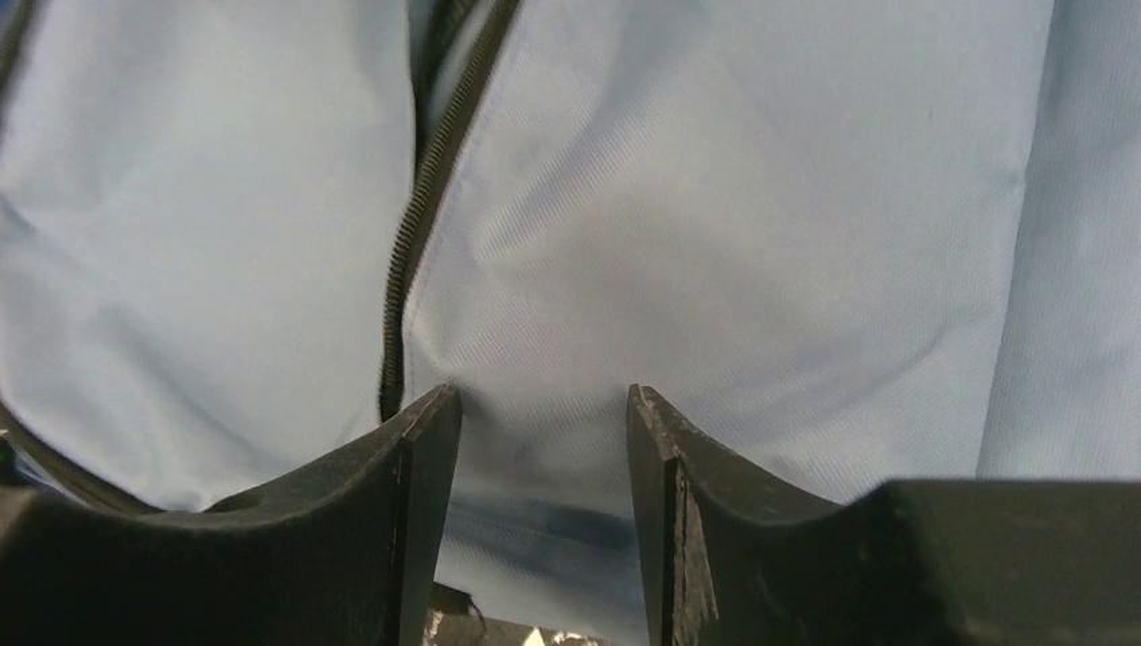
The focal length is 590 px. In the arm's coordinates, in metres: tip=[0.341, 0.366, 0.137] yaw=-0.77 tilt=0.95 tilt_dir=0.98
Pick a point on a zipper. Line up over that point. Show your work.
Zipper: pixel (404, 256)
Where the gripper would land: (540, 398)
Gap right in the picture ≈ -0.033 m
Gap up in the picture ≈ 0.036 m
Picture right, in the arm's axes = (cos(yaw), sin(yaw)) = (cos(-0.77), sin(-0.77)) = (0.718, -0.696)
Picture up, in the arm's axes = (-sin(yaw), cos(yaw)) = (0.696, 0.718)
Move = gap right · picture right + gap up · picture up = -0.033 · (0.718, -0.696) + 0.036 · (0.696, 0.718) = (0.001, 0.049) m
Target = tip + move = (0.341, 0.366) + (0.001, 0.049) = (0.342, 0.415) m
Distance to move = √(0.001² + 0.049²) = 0.049 m
Lined up to begin with (within 0.02 m)? 0.049 ≥ 0.02, so no
